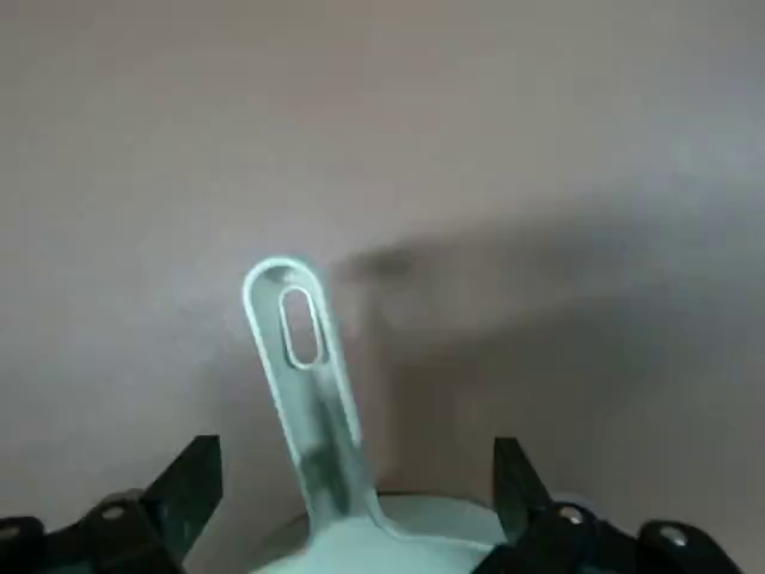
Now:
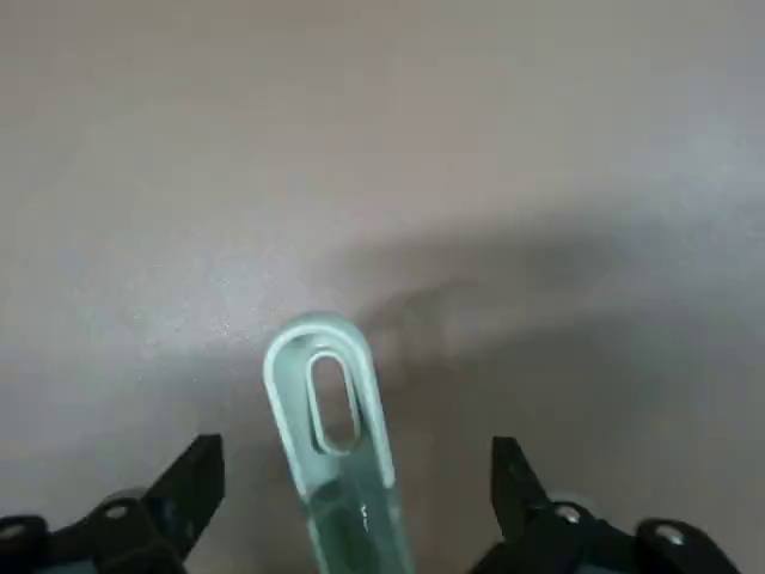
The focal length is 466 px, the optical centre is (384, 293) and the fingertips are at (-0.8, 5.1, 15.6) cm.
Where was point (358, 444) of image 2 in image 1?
[320, 361]
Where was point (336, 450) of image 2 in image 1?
[304, 364]
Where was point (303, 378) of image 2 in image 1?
[276, 306]
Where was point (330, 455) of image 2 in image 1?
[300, 369]
